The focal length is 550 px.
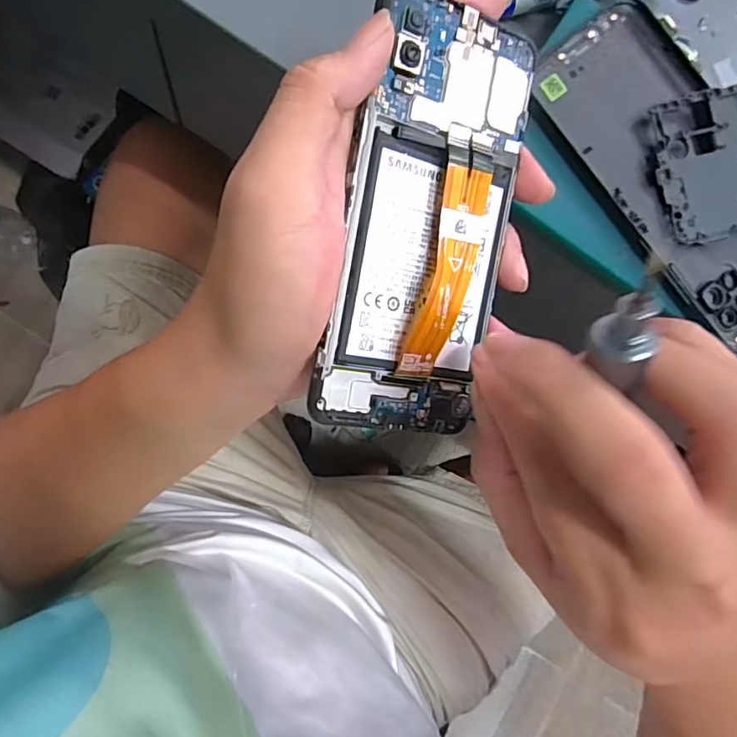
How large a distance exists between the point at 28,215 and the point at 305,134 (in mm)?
895

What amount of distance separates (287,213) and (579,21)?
19.6cm

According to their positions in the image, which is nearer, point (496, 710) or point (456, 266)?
point (456, 266)

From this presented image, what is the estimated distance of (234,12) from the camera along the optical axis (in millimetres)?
245

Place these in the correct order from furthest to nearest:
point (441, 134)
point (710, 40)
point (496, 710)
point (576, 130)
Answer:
point (496, 710)
point (710, 40)
point (576, 130)
point (441, 134)

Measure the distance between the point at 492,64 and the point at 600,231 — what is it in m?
0.09

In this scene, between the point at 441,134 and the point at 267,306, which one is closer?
the point at 267,306

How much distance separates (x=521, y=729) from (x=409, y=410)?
1.04m

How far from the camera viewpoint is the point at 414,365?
0.21 meters

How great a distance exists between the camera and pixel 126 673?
231 millimetres

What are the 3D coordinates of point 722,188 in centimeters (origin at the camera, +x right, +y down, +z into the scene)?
(16.4, -8.4, 26.3)

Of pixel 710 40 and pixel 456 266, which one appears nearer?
pixel 456 266

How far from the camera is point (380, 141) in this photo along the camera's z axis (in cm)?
18.9

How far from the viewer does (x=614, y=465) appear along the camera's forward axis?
146 millimetres

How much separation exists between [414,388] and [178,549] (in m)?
0.22

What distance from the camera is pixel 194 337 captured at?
0.19 meters

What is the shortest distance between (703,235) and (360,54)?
18.8 cm

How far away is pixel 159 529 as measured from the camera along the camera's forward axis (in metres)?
0.38

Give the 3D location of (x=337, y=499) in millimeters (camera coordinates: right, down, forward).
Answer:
(-31, 123, 521)

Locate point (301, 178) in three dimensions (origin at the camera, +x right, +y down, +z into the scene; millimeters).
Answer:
(-20, -56, 159)

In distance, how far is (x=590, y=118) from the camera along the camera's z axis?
0.845 ft

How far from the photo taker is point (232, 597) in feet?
1.11

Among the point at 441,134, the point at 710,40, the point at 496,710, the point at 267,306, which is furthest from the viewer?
the point at 496,710
